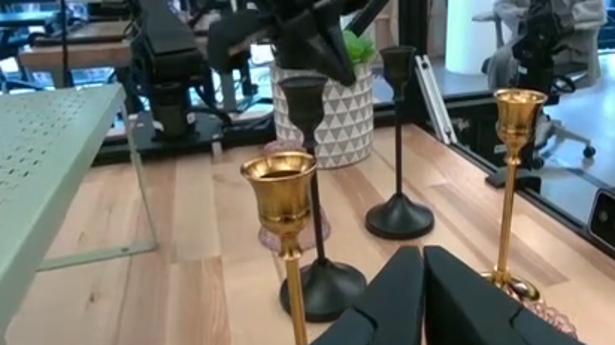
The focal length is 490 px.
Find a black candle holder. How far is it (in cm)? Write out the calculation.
Pixel: (400, 220)
Endpoints: (400, 47), (400, 239)
Size in pixels = 239 - 47 = 192 px
Real size ≈ 17.6 cm
Depth = focal length × real size / size in pixels = 490 × 17.6 / 192 = 44.9 cm
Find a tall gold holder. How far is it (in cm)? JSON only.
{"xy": [278, 173], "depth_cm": 20.8}
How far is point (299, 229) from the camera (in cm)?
21.3
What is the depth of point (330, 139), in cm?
61.1
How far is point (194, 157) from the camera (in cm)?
68.1
